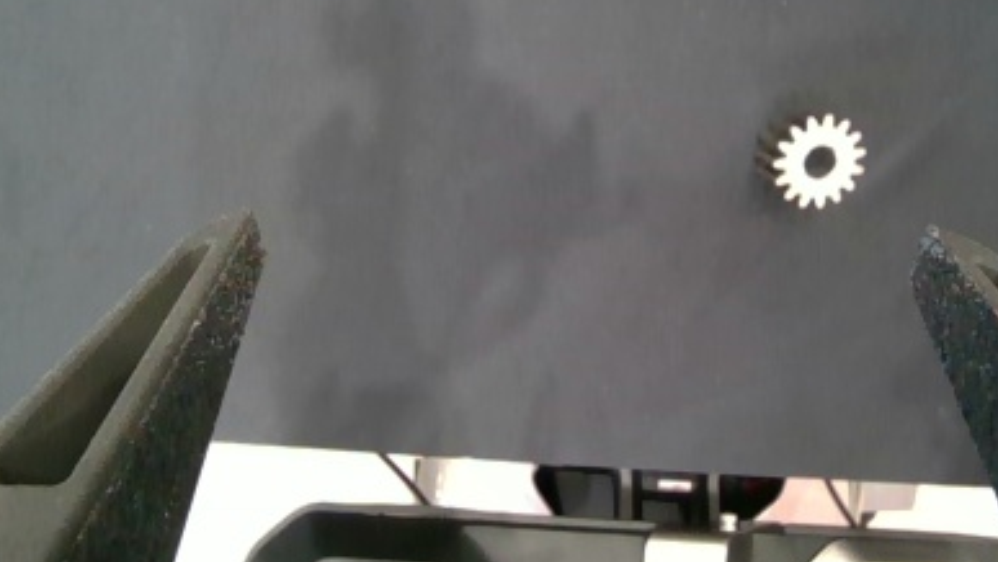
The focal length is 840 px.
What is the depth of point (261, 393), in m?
0.407
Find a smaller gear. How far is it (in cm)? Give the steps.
Pixel: (808, 158)
Endpoints: (761, 172), (865, 153)
Size in the image = √((865 - 761)² + (172 - 153)²) = 106 px
Physical size ≈ 4.6 cm
Depth = focal length · physical size / size in the image = 840 · 4.6 / 106 = 36.5 cm
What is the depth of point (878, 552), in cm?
54.2
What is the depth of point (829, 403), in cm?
43.8
